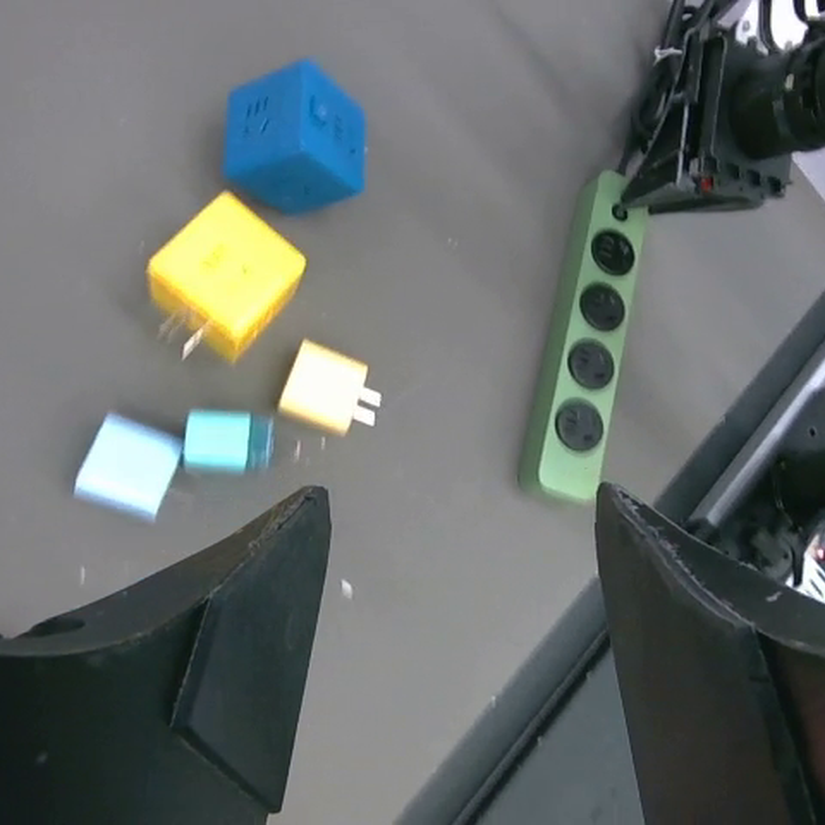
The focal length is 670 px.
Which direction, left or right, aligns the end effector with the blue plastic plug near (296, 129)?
Left, as far as I can tell.
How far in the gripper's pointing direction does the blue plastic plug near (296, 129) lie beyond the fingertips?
Still 27.0 centimetres.
